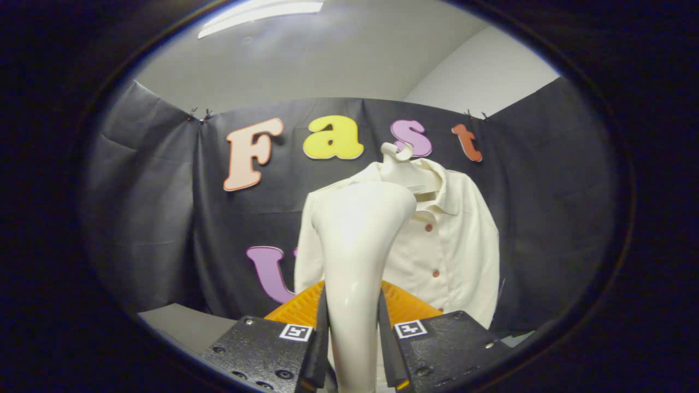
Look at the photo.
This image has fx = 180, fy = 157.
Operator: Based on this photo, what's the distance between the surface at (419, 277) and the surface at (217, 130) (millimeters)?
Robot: 957 millimeters
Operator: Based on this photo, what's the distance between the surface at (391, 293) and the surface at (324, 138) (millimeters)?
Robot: 677 millimeters
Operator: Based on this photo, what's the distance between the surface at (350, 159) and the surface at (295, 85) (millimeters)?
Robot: 1762 millimeters
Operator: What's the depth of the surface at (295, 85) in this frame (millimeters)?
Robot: 1554 millimeters
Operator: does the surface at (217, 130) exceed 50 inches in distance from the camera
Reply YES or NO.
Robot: NO
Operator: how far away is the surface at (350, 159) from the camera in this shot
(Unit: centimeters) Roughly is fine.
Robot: 66 centimeters
